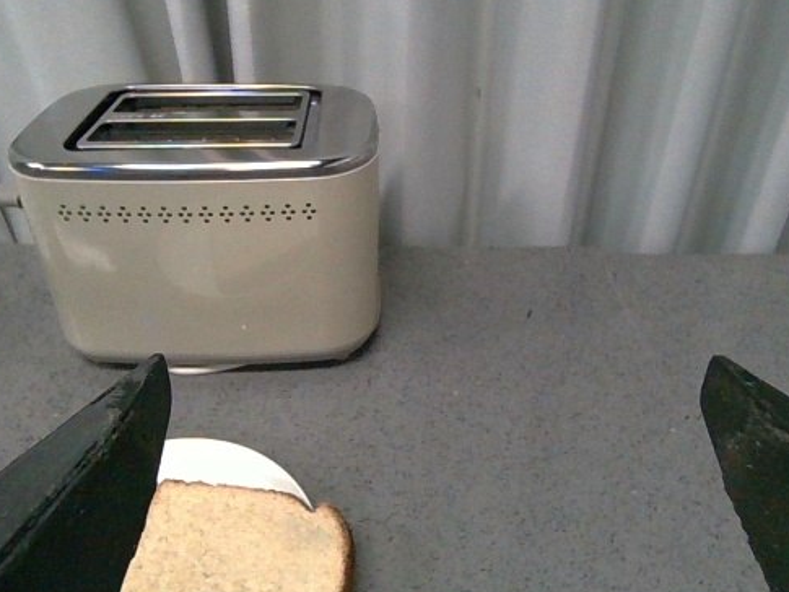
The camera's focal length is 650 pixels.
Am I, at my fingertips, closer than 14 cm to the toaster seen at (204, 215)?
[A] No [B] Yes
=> A
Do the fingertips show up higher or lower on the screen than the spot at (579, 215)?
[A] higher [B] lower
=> B
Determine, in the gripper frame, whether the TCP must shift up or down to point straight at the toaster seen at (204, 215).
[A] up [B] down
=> B
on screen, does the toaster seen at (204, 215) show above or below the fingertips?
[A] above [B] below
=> A
